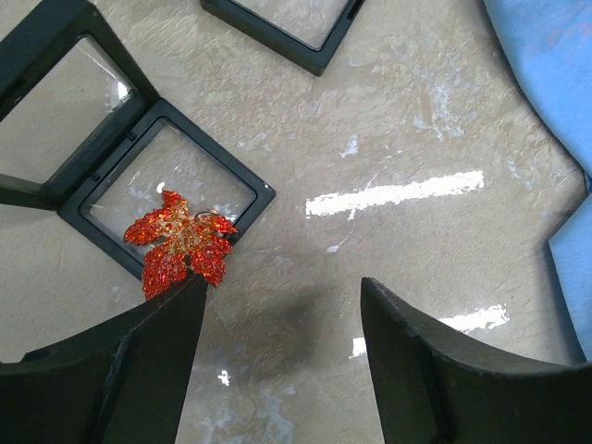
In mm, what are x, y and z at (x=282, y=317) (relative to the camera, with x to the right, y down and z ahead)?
(-9, 44, 172)

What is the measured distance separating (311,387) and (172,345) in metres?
0.087

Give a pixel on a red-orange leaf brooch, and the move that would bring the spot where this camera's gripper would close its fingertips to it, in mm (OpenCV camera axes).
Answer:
(180, 243), offset (-43, -16, 5)

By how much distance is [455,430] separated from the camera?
6.2 centimetres

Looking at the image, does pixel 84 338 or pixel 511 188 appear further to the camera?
pixel 511 188

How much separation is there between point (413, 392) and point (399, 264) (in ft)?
0.329

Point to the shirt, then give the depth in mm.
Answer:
[555,111], 183 mm

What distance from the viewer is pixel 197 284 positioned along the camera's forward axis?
137 mm

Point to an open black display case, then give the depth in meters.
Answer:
(218, 154), 0.162 meters

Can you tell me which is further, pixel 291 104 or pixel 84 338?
pixel 291 104

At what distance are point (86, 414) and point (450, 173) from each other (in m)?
0.176

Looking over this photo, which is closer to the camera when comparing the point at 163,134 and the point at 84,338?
the point at 84,338

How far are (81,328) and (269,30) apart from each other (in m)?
0.162

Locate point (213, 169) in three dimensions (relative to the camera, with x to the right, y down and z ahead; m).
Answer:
(-0.042, -0.026, 0.170)

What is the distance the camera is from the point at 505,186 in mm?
186

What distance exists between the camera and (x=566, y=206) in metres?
0.189

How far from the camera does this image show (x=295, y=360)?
0.172m

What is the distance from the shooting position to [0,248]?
0.159 m

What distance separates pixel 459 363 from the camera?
6.5 cm

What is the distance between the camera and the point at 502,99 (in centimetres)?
18.8
